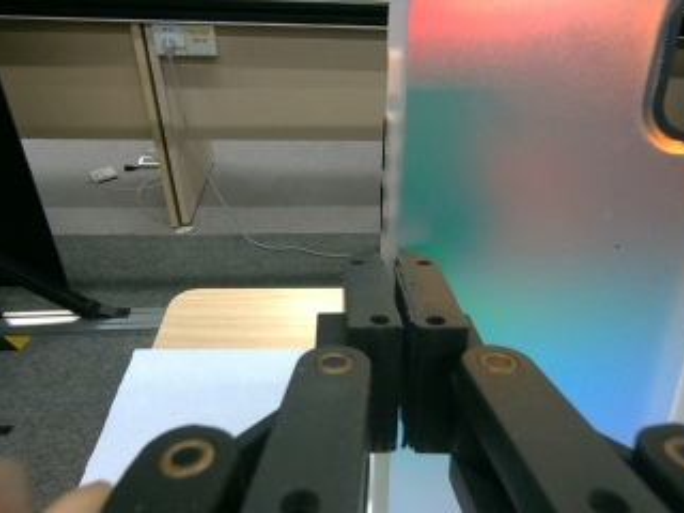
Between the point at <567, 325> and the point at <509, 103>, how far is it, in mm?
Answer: 80 mm
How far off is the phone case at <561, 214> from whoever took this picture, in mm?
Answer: 141 mm
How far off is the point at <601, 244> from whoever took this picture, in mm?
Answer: 144 mm
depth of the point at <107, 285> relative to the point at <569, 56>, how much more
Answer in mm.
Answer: 1244 mm
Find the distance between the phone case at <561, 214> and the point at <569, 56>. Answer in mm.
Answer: 45 mm
